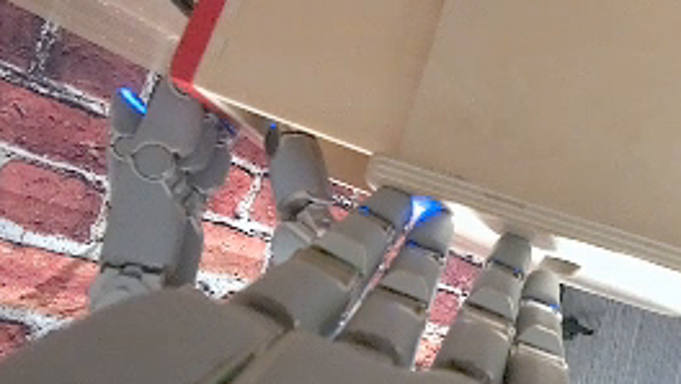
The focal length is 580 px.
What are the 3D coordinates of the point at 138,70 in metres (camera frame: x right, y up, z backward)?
(-0.194, 0.116, -0.728)

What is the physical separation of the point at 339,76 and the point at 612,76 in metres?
0.10

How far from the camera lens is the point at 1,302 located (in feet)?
2.23

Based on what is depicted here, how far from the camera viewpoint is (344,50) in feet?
0.73

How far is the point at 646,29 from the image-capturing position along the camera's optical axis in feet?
0.61

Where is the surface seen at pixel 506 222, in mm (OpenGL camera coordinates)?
(55, -9, -188)

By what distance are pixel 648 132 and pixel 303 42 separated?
0.13 m

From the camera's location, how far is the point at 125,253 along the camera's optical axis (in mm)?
262

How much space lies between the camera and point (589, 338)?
220.4 centimetres

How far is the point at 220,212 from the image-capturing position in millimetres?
778

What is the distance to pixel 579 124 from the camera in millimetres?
187

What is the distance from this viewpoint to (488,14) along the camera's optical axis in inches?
8.08

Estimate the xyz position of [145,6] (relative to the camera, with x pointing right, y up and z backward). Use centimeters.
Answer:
(-13.2, 12.7, -51.6)

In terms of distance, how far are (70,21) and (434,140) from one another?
539 mm

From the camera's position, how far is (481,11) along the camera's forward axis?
0.21m
